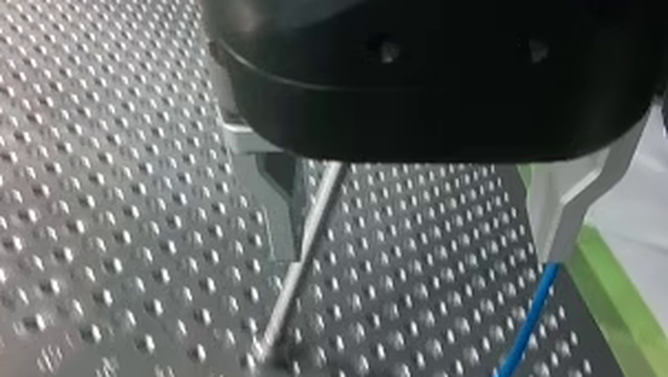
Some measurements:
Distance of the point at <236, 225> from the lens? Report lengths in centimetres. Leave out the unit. 34.9
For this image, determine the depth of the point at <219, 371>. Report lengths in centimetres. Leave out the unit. 26.4
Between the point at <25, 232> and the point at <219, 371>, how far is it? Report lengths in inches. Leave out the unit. 4.1
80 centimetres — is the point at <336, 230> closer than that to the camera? Yes
